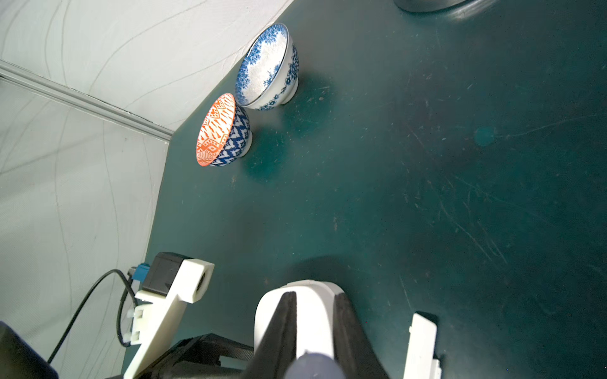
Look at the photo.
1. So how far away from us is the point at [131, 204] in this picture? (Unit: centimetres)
~59.6 centimetres
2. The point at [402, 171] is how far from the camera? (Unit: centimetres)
~19.3 centimetres
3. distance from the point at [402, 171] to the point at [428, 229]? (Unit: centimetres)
~5.2 centimetres
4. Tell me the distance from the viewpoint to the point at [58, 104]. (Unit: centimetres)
~53.7 centimetres
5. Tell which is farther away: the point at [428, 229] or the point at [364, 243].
The point at [364, 243]
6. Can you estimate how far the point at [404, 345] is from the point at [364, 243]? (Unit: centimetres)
~7.4 centimetres
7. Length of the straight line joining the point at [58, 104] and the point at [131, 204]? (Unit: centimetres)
~28.2 centimetres
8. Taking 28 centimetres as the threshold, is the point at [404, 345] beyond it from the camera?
No
